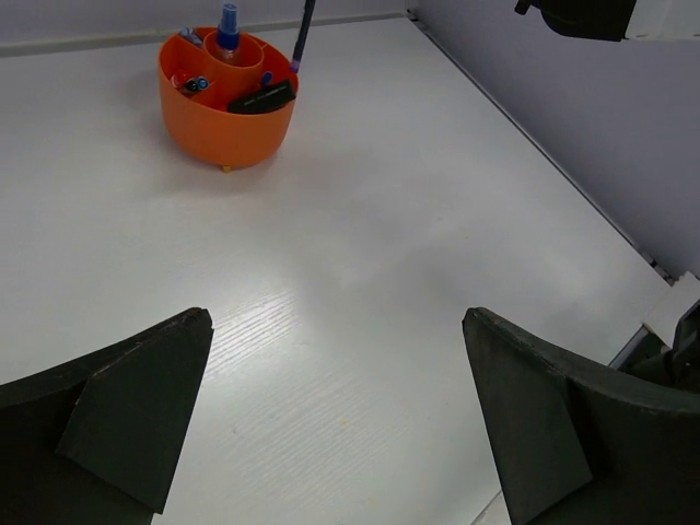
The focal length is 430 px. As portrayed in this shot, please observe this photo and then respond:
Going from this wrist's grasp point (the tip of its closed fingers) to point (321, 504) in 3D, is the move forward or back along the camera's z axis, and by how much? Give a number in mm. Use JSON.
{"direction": "forward", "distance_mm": 209}

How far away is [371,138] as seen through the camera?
61.9 centimetres

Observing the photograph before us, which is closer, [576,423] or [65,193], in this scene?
[576,423]

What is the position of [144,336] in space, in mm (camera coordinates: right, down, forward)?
(-55, 18, 113)

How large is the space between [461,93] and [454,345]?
19.39 inches

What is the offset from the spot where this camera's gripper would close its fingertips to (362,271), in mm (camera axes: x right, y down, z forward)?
(17, -12, 345)

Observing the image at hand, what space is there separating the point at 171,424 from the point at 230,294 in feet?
1.04

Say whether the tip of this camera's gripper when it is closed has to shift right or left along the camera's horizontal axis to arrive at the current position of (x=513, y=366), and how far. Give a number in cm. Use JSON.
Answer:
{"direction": "right", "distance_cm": 4.6}

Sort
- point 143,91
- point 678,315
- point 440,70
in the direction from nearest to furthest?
point 143,91
point 678,315
point 440,70

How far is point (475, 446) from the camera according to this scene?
43.1cm

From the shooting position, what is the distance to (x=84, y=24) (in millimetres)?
538

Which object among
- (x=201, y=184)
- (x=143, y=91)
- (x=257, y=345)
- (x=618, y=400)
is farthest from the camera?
(x=143, y=91)

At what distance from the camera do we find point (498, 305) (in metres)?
0.54

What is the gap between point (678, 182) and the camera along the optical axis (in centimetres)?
65.9

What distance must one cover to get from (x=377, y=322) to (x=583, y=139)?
21.38 inches

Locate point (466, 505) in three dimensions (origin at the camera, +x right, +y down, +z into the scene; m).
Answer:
(0.106, 0.222, 0.397)

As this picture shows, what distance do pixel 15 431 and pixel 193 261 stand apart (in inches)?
15.10

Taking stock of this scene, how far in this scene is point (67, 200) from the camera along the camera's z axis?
1.378ft

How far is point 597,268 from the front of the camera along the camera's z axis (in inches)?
25.18

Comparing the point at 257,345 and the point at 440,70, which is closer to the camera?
the point at 257,345

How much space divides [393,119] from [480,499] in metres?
0.52

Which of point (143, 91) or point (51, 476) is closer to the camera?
point (51, 476)

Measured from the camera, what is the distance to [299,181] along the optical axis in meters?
0.53

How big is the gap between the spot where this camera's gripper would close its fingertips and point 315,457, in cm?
27.4

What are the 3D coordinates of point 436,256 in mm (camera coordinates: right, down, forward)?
(106, -15, 544)

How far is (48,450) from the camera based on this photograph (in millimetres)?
72

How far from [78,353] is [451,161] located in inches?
21.15
